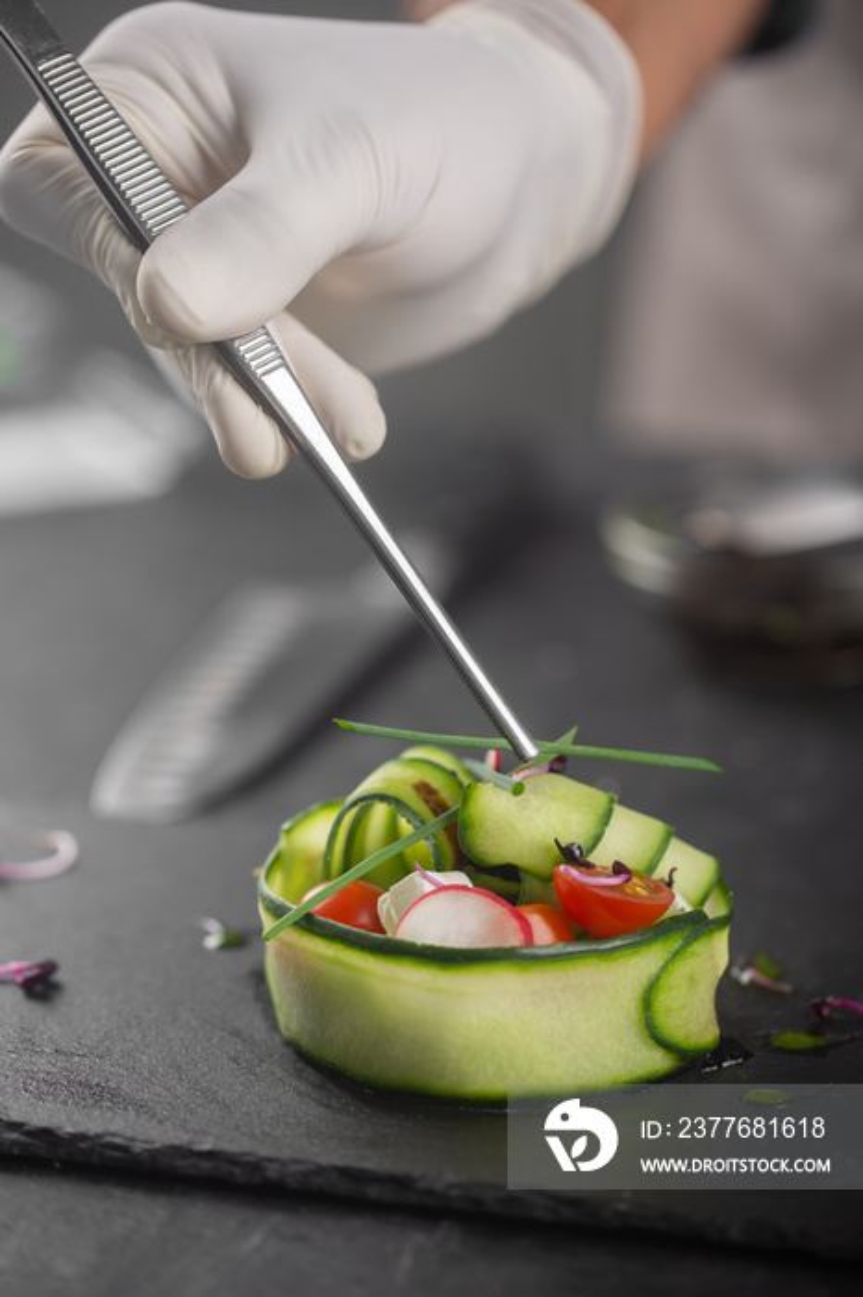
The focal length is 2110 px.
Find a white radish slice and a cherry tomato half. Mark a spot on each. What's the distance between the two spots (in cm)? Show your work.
White radish slice: pixel (463, 919), depth ~ 44.2 cm
Cherry tomato half: pixel (610, 901), depth ~ 44.0 cm
Difference in the image plane ~ 3.1 cm
Depth difference = 44.2 - 44.0 = 0.2 cm
Total distance = sqrt(difference in the image plane**2 + depth difference**2) = sqrt(3.1**2 + 0.2**2) = 3.1 cm
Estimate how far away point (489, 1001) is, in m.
0.438
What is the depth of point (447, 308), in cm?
59.6
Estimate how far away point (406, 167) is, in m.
0.510
